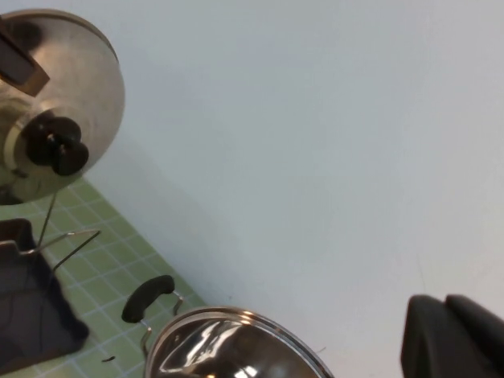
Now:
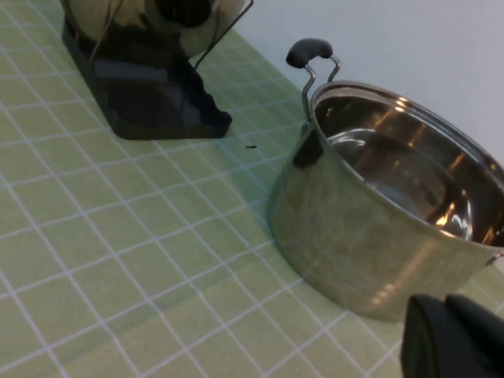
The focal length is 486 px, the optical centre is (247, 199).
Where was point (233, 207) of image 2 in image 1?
out of view
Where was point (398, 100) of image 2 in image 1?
[243, 315]
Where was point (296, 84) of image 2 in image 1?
[167, 259]
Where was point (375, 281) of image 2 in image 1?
out of view
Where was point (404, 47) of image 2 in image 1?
[258, 240]
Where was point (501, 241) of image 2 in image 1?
out of view
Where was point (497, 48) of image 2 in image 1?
[333, 255]
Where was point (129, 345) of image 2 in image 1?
out of view
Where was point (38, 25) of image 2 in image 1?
out of view
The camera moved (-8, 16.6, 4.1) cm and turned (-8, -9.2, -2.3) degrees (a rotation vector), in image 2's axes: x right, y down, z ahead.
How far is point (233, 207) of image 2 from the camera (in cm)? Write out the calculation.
Same point in image 1: out of view, so can't triangulate
Estimated depth ≈ 50.5 cm
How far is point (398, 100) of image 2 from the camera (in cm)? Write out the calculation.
Same point in image 1: (243, 315)
Lens distortion: small
With the camera's turn undone = (243, 315) rotated by (8, 9.2, 2.3) degrees = (318, 247)
Disparity in y = 247 - 100 = 147 px
Pixels from centre = 247 - 199 = 48 px
Depth = (focal length × move down - pixels from centre × move ahead) / disparity = (486 × 16.6 - 48 × 4.1) / 147 = (8067.6 - 196.8) / 147 = 7870.8 / 147 = 53.5 cm
